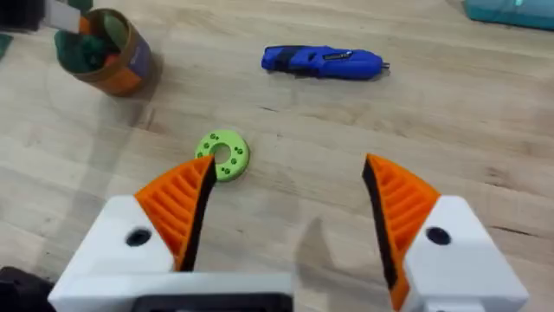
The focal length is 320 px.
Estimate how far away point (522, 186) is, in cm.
45.7
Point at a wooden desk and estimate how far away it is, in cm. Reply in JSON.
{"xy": [450, 121], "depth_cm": 50.4}
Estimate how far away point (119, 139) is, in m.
0.597
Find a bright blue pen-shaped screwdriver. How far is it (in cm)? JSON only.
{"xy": [322, 61], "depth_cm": 52.9}
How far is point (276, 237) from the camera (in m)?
0.493
